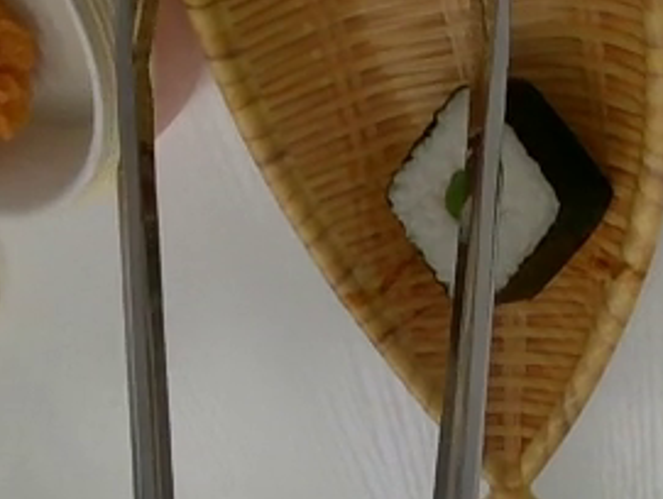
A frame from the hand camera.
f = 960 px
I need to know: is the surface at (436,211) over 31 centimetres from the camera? No.
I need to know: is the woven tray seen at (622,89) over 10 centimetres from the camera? Yes.
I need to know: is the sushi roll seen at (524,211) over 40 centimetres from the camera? No.
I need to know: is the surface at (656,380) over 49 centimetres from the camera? No.
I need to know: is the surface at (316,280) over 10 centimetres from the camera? Yes.
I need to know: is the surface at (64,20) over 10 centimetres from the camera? Yes.
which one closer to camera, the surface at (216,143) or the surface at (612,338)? The surface at (612,338).
